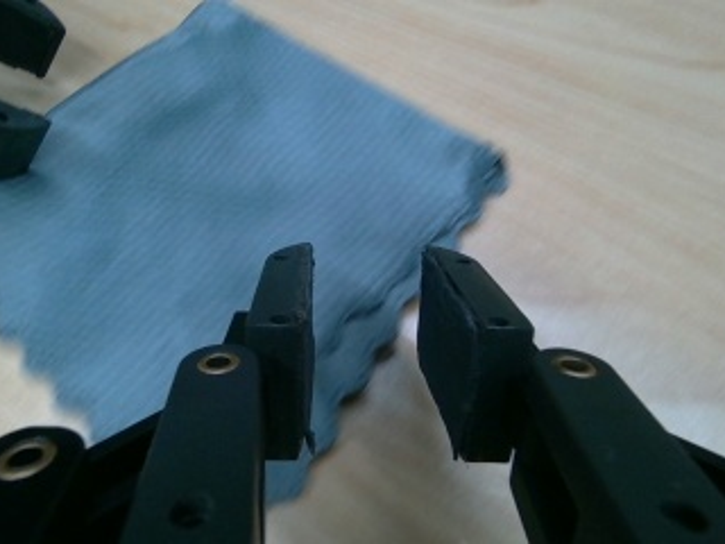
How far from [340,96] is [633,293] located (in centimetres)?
10.2

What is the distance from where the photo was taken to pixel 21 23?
0.464ft

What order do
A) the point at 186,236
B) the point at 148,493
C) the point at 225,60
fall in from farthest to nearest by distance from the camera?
the point at 225,60, the point at 186,236, the point at 148,493

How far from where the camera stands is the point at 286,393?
0.247 ft

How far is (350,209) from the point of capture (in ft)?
0.456

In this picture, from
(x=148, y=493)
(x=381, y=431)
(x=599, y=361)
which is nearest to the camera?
(x=148, y=493)

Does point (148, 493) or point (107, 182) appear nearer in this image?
point (148, 493)

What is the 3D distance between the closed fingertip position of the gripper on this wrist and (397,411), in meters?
0.025

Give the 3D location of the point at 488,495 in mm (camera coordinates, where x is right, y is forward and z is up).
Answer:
(26, 106, -47)

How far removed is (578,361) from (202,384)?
0.054 meters

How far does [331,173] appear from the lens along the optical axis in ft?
0.476

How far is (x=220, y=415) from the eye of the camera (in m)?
0.060

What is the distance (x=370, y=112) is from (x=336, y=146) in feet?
0.057

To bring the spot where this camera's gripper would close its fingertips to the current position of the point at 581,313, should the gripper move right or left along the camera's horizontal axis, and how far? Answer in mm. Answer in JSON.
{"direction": "right", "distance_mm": 53}

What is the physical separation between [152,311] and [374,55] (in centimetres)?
11.3

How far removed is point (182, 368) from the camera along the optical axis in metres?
0.069

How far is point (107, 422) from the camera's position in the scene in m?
0.109

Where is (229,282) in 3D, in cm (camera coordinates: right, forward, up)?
(-3.5, 12.8, -0.3)

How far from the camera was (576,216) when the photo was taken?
13.9cm

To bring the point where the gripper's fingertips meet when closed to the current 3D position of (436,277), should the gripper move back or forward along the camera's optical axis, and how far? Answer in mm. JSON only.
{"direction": "back", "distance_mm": 21}

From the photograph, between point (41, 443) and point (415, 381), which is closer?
point (41, 443)

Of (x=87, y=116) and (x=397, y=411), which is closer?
(x=397, y=411)

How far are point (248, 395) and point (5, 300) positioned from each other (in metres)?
0.104

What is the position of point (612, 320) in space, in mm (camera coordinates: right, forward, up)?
(61, 124, -12)

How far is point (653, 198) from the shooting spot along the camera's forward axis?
0.141 m

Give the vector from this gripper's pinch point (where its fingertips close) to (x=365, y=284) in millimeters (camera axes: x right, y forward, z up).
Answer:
(0, 12, 5)
